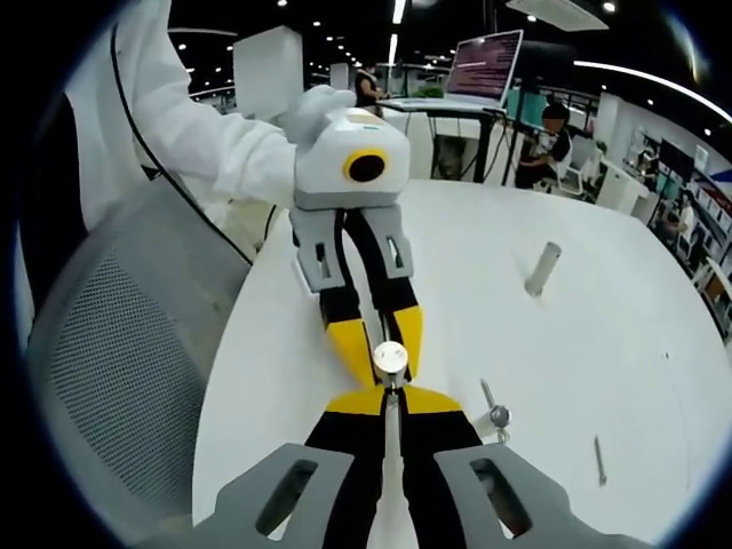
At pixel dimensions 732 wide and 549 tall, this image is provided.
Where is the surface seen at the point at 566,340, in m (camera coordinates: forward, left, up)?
(0.199, -0.197, -0.066)

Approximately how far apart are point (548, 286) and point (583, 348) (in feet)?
0.314

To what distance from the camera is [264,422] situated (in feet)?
0.478

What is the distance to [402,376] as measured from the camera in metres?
0.132

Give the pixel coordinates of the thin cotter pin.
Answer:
(392,388)

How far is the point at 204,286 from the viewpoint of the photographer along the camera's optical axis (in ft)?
0.687

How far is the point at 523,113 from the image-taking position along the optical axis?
3.868ft

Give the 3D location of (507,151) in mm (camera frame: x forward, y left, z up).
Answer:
(1539, -978, 1005)

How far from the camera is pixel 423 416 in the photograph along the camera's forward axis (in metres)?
0.079

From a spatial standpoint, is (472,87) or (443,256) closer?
(443,256)

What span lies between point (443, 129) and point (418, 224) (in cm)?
168.3

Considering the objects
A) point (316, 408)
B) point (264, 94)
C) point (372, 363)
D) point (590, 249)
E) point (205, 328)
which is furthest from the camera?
point (264, 94)

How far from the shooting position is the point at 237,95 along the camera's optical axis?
2538mm

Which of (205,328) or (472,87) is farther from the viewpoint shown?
(472,87)

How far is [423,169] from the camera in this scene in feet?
3.456

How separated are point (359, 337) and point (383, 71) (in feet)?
17.597

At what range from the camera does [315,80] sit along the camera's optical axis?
369.4cm

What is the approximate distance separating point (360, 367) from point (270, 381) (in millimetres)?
97
